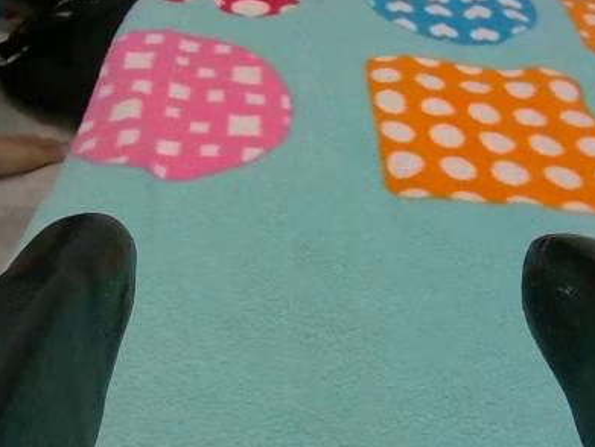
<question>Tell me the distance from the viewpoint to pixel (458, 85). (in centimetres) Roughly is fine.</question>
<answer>39</answer>
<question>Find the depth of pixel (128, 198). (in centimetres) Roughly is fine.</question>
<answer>29</answer>
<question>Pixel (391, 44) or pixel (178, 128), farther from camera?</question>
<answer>pixel (391, 44)</answer>
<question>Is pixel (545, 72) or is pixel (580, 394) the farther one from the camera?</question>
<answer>pixel (545, 72)</answer>
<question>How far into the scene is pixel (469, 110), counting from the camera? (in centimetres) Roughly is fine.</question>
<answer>37</answer>
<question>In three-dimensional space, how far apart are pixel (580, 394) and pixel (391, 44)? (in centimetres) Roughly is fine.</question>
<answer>36</answer>
